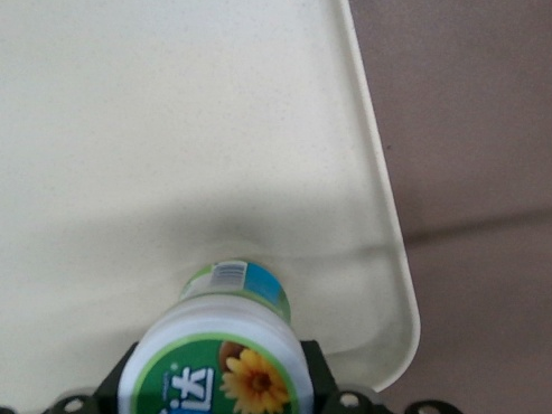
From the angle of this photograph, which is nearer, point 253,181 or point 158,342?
point 158,342

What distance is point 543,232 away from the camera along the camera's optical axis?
0.20 metres

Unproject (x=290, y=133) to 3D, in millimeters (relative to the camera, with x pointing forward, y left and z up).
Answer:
(192, -6, 32)

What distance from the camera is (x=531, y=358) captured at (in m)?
0.20

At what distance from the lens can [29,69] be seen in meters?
0.19

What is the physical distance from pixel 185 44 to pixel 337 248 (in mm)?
114

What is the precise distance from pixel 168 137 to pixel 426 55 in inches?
4.63

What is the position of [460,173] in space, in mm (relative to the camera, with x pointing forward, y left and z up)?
(193, -81, 14)

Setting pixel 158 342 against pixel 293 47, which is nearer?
pixel 158 342

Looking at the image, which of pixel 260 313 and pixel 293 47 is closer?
pixel 260 313

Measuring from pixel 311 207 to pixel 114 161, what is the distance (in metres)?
0.09

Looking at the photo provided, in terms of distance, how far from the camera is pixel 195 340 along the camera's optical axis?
0.12 meters

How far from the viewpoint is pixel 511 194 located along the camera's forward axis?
0.19 m

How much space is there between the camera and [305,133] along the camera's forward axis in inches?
7.53

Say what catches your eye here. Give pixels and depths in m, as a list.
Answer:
- tray (94, 107): 0.194 m
- green gum (215, 393): 0.119 m

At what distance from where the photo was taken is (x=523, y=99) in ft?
0.61

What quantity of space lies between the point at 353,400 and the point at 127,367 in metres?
0.06

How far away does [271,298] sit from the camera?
0.549 ft
